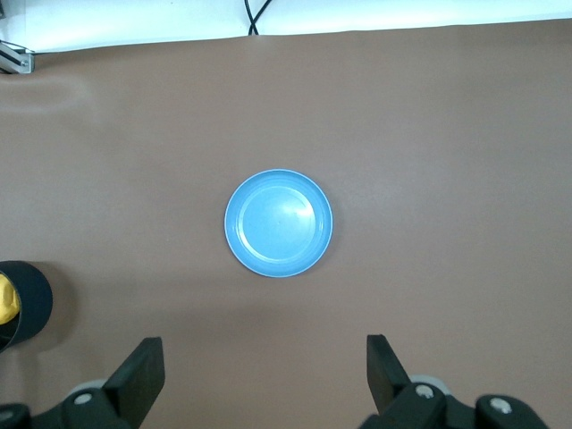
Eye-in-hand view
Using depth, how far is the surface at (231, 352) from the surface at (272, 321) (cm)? roughly 9.8 cm
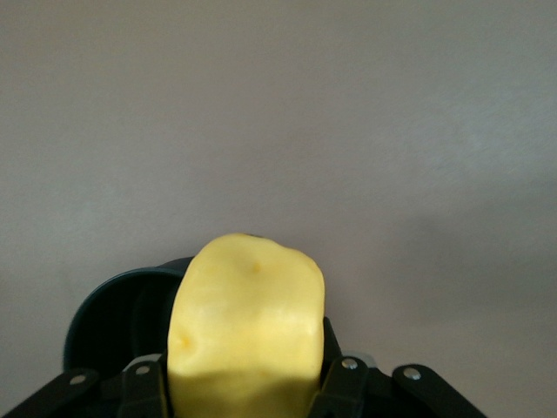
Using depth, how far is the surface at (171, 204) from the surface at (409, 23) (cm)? roughly 28.1 cm
